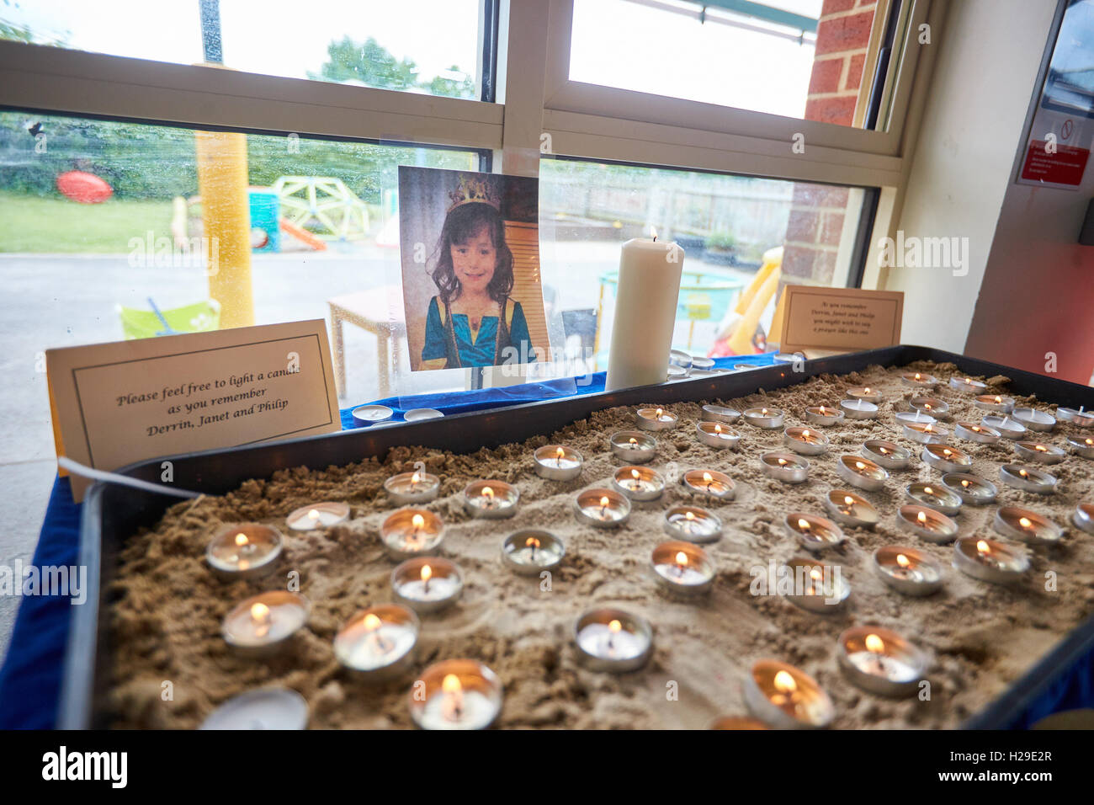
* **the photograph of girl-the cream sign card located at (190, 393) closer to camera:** The cream sign card
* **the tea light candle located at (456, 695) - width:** 3.9 cm
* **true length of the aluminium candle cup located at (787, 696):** 4.1 cm
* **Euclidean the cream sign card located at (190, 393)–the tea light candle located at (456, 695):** 25.7 cm
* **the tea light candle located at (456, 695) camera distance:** 30.1 cm
